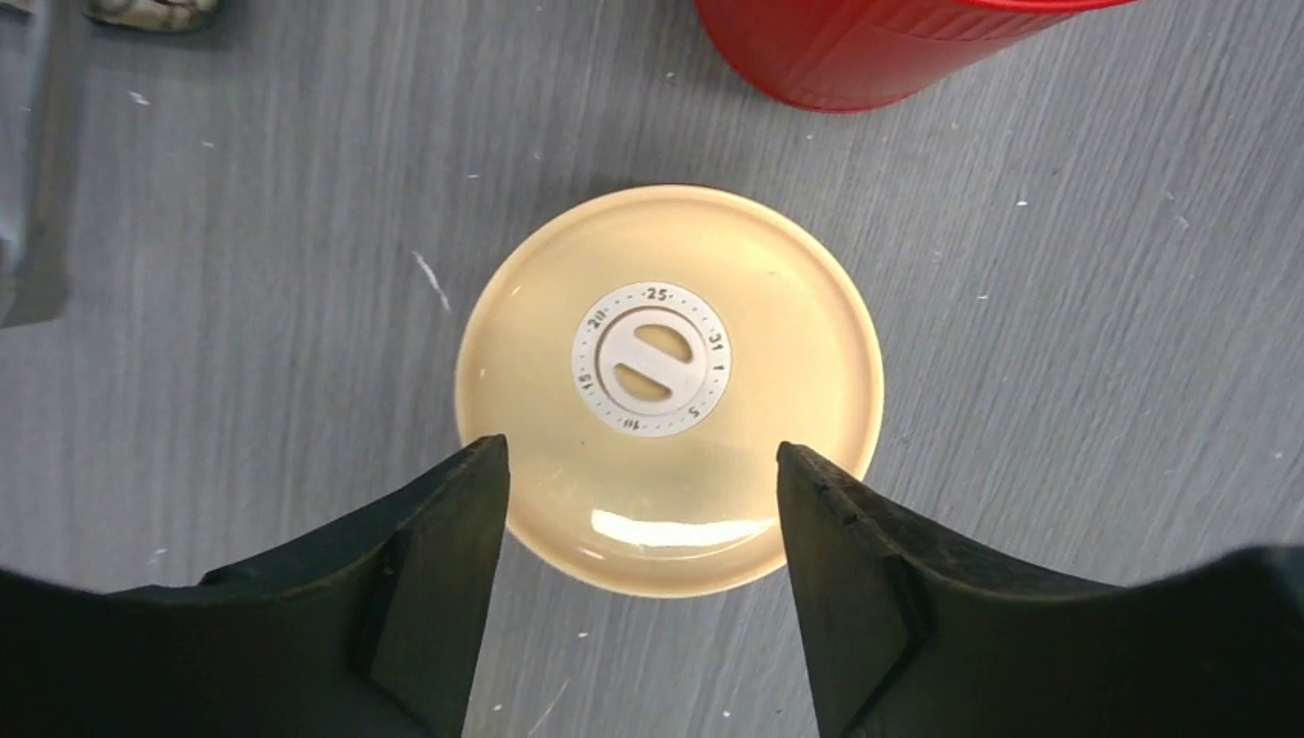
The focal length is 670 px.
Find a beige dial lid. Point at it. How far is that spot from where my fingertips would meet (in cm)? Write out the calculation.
Where the fingertips would meet: at (640, 453), depth ≈ 14.9 cm
Beige dial lid: at (672, 342), depth ≈ 18.1 cm
Ahead = object depth − fingertip depth = 18.1 − 14.9 = 3.2 cm
Right of the fingertips ≈ 0.8 cm
Down from the fingertips ≈ -2.6 cm
Total distance = √(ahead² + right² + down²) = √(3.2² + 0.8² + (-2.6)²) = 4.2 cm
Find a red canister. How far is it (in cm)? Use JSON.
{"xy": [835, 54], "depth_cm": 15.2}
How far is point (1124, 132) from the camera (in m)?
0.23
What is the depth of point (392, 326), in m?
0.26
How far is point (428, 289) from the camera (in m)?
0.25
